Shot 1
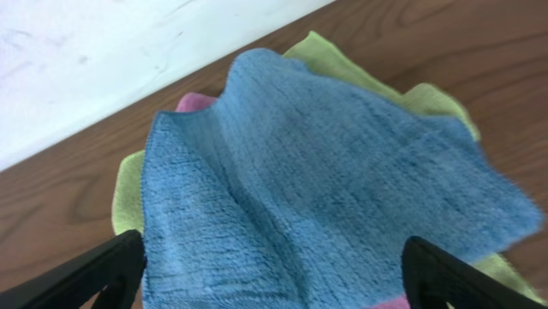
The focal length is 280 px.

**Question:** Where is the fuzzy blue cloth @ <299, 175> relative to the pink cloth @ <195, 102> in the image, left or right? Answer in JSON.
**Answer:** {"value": "right"}

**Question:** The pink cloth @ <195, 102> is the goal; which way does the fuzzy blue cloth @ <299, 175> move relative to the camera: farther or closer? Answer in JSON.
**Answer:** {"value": "farther"}

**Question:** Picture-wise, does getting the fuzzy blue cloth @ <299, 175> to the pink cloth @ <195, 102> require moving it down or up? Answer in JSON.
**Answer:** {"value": "up"}

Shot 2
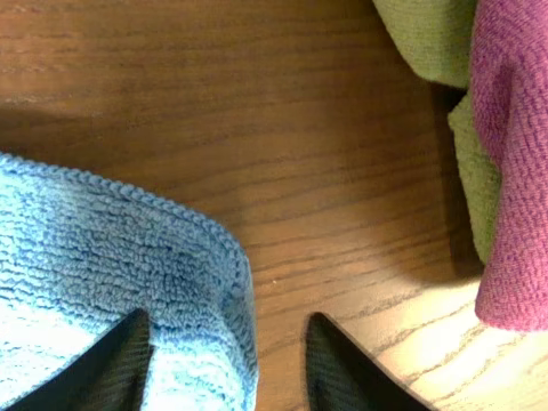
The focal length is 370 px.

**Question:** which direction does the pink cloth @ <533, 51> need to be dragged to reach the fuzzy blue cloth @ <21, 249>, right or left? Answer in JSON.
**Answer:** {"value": "left"}

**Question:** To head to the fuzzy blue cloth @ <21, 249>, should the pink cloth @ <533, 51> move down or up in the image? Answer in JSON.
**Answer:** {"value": "down"}

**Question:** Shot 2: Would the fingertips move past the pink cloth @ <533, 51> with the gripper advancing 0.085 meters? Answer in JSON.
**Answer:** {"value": true}

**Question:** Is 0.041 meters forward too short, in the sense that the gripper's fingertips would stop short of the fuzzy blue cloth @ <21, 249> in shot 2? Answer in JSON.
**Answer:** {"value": false}

